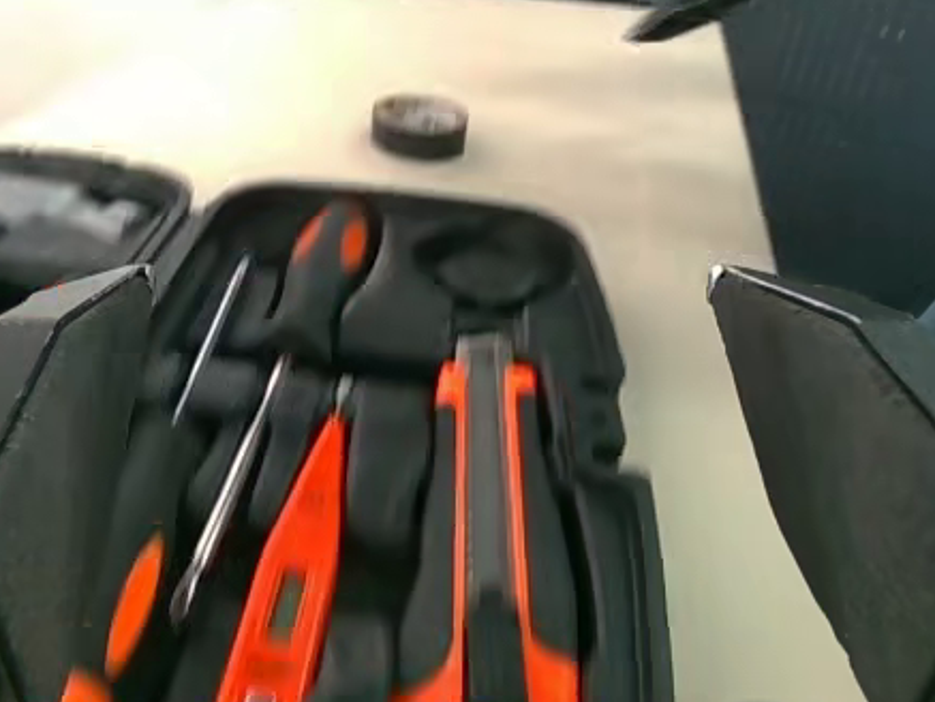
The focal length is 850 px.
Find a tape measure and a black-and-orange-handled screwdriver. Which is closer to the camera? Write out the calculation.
Tape measure: pixel (411, 127), depth ≈ 44.1 cm
Black-and-orange-handled screwdriver: pixel (277, 647), depth ≈ 17.5 cm
Depths: 17.5 < 44.1
Answer: black-and-orange-handled screwdriver
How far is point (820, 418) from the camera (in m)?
0.079
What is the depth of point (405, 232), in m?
0.320
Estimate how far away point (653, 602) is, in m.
0.182
